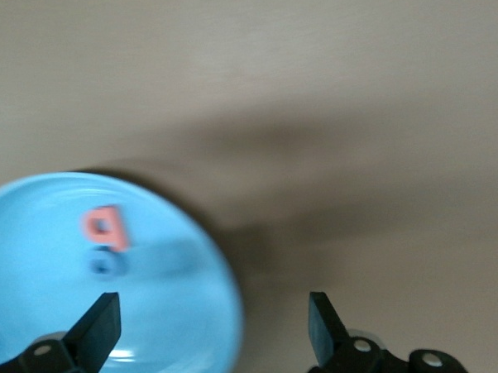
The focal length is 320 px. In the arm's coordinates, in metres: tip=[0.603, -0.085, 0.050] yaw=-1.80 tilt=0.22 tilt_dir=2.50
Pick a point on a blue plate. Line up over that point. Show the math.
Blue plate: pixel (33, 278)
Where the gripper would land: (223, 266)
Gap right in the image ~ -0.137 m
Gap up in the image ~ -0.023 m
Image right, in the arm's axes = (cos(yaw), sin(yaw)) = (cos(-1.80), sin(-1.80)) = (-0.227, -0.974)
Image up, in the arm's axes = (-sin(yaw), cos(yaw)) = (0.974, -0.227)
Move = gap right * image right + gap up * image up = -0.137 * (-0.227, -0.974) + (-0.023) * (0.974, -0.227) = (0.009, 0.139) m
Goal = tip + move = (0.603, -0.085) + (0.009, 0.139) = (0.612, 0.054) m
Length of the move = sqrt(0.009**2 + 0.139**2) = 0.139 m
Lined up before the move (within 0.02 m)? 0.139 >= 0.02, so no
